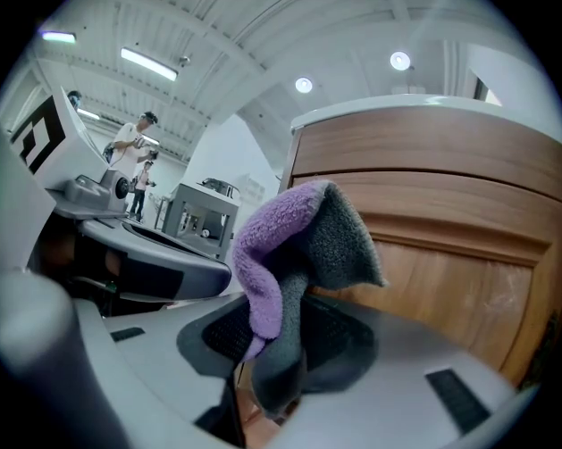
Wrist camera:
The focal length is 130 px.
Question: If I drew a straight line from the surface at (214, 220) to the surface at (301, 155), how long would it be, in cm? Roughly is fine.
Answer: approx. 231 cm

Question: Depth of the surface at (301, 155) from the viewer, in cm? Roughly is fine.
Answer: approx. 14 cm

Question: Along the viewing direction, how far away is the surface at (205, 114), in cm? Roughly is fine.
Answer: approx. 233 cm

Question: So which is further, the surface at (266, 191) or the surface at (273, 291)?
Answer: the surface at (266, 191)

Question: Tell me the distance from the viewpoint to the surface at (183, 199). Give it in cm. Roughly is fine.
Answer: approx. 63 cm

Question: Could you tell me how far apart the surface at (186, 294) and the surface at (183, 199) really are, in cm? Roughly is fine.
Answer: approx. 76 cm

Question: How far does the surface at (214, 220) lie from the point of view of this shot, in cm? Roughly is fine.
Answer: approx. 214 cm

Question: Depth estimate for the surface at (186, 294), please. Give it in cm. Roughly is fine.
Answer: approx. 7 cm

